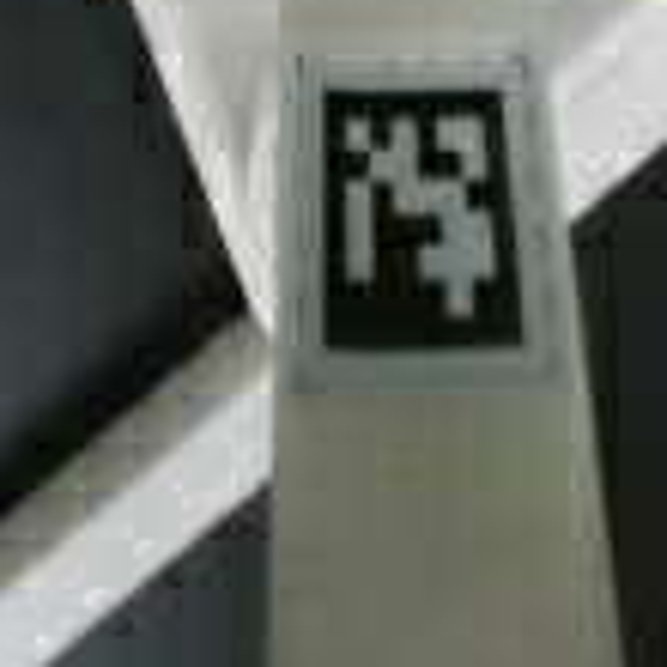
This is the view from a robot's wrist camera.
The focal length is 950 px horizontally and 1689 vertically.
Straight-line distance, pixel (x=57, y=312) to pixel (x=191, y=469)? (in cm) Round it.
6 cm
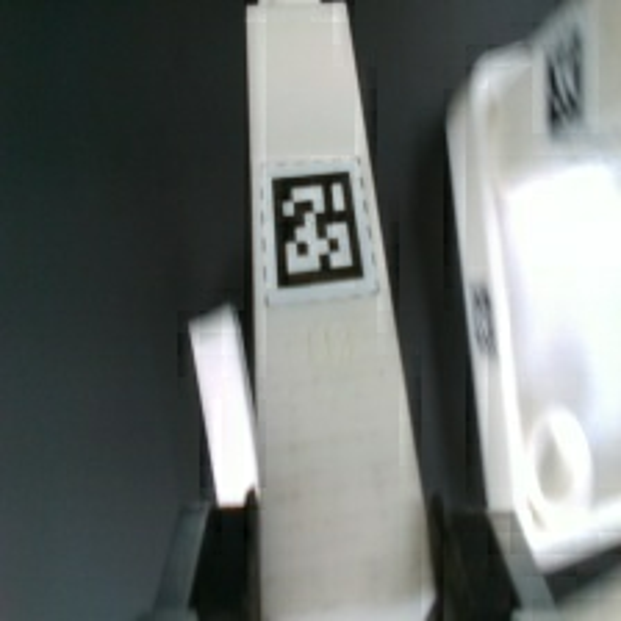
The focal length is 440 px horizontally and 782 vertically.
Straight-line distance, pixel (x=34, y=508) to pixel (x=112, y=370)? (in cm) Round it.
6 cm
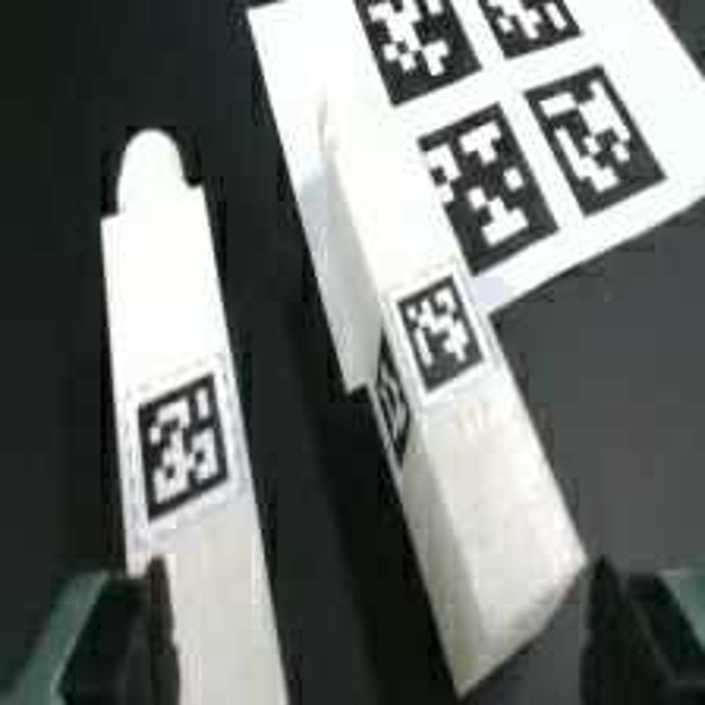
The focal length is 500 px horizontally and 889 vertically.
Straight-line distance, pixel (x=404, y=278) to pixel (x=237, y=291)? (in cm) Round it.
7 cm
